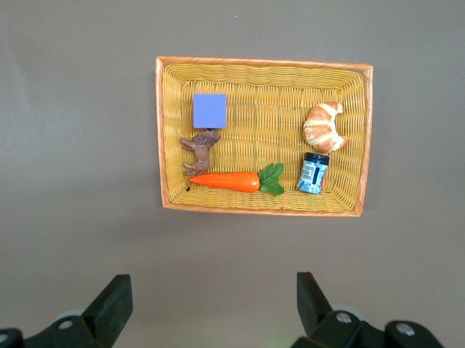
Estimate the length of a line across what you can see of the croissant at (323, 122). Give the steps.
Physical span ≈ 9.3 cm
Opposite edges: (320, 104), (328, 151)
Span in the image = sqrt((328 - 320)^2 + (151 - 104)^2) = 48 px
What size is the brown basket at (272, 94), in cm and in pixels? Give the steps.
Physical span ≈ 39.2 cm
Opposite edges: (157, 133), (370, 140)
Span in the image = sqrt((370 - 157)^2 + (140 - 133)^2) = 213 px
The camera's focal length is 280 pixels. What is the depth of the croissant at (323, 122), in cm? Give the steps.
Distance = focal length * physical span / span in the image = 280 * 9.3 / 48 = 54.2 cm
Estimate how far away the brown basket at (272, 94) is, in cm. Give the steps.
Distance = focal length * physical span / span in the image = 280 * 39.2 / 213 = 51.5 cm
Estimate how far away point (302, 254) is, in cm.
62.6
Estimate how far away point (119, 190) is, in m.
0.607
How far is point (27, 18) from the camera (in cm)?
54.9
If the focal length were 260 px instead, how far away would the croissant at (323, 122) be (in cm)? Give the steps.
Distance = focal length * physical span / span in the image = 260 * 9.3 / 48 = 50.4 cm
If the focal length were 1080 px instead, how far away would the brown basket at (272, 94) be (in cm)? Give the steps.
Distance = focal length * physical span / span in the image = 1080 * 39.2 / 213 = 198.8 cm
